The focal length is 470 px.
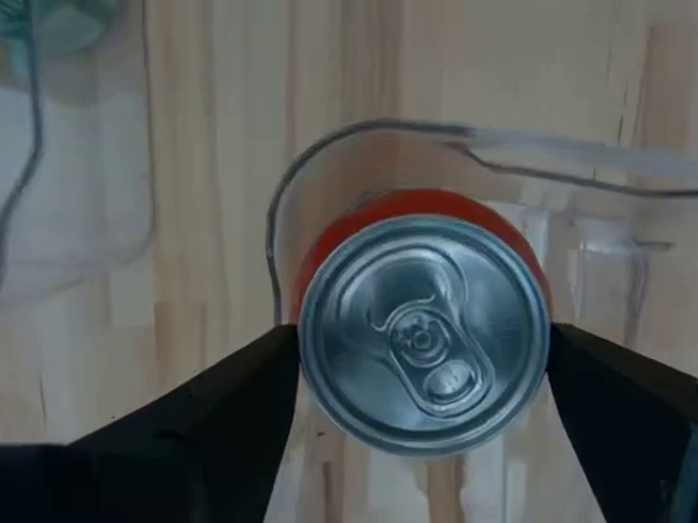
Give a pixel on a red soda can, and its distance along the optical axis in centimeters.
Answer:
(425, 333), 10.3 centimeters

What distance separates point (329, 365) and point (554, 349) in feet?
0.163

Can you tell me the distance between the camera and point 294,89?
0.220m

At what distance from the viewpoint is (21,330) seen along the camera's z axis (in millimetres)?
247

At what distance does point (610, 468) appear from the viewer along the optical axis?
0.258ft

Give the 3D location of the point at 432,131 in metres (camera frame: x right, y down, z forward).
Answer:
(0.039, -0.060, 0.217)

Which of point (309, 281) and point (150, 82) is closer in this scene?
point (309, 281)

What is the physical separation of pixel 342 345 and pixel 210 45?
0.177 m

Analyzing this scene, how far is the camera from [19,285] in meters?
0.244

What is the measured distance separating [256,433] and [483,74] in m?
0.191

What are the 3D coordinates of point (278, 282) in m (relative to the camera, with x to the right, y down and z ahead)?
(-0.034, 0.010, 0.232)

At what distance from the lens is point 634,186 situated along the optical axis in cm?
21.2

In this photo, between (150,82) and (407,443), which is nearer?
(407,443)

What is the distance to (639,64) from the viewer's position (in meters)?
0.205

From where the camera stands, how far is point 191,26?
22.1 cm

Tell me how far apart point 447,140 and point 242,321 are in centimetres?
13.2

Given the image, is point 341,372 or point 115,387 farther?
point 115,387

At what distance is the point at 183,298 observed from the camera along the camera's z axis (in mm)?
237
